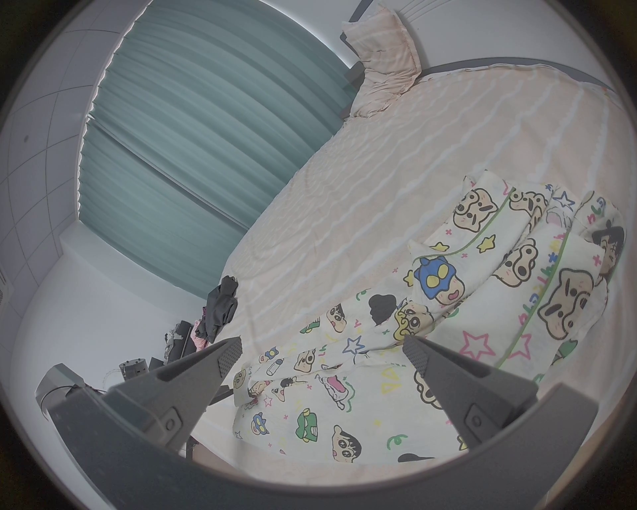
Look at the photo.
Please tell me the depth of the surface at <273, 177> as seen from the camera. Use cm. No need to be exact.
143 centimetres.

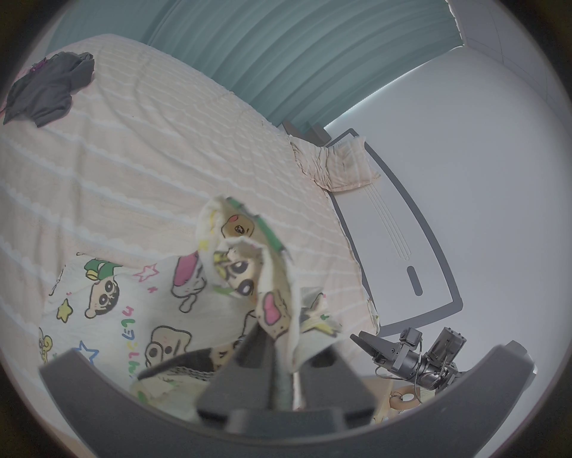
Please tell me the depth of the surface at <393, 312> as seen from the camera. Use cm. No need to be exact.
62 centimetres.

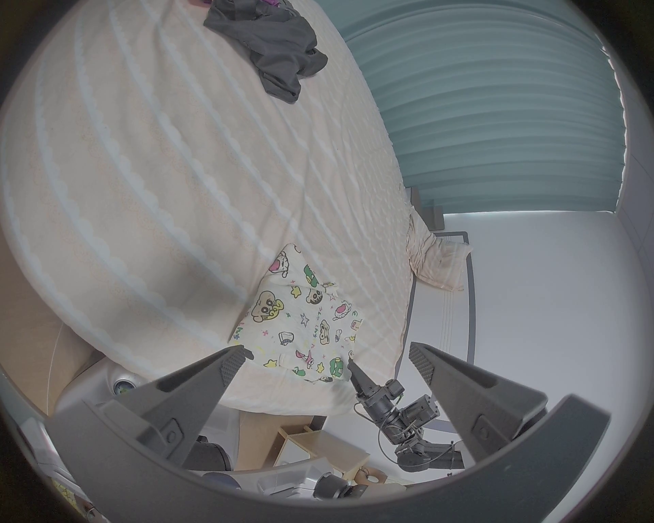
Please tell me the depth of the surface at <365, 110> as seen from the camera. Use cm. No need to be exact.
67 centimetres.

